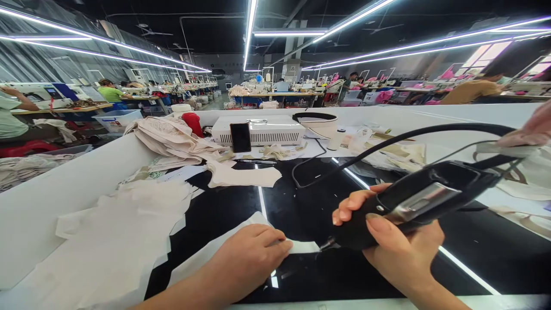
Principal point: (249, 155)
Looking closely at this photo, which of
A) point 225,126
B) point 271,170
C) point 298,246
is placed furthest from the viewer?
point 225,126

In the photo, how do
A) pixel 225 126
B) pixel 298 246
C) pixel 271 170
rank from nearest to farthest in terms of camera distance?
1. pixel 298 246
2. pixel 271 170
3. pixel 225 126

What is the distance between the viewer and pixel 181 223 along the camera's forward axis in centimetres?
27.7

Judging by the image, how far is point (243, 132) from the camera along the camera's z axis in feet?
1.78

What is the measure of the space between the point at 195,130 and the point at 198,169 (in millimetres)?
301

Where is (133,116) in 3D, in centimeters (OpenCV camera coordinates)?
(-167.0, -73.8, 192.1)

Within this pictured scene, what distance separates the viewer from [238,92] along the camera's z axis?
8.994ft

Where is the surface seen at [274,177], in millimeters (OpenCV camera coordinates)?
(77, 92, 401)

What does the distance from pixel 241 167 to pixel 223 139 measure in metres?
0.20

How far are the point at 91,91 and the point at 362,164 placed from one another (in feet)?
10.30

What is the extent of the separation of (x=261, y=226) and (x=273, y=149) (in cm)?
37.3

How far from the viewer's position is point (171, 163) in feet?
1.59

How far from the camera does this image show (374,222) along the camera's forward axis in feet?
0.39

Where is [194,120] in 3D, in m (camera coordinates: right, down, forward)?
(-0.250, -0.207, 0.608)

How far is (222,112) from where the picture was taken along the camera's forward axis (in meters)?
0.77

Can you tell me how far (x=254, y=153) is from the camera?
0.55 m

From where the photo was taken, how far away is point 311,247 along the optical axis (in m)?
0.23

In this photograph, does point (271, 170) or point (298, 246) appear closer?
point (298, 246)

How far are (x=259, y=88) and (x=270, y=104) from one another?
61.3cm

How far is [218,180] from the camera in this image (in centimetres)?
37.1

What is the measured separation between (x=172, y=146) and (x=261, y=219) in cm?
42.7
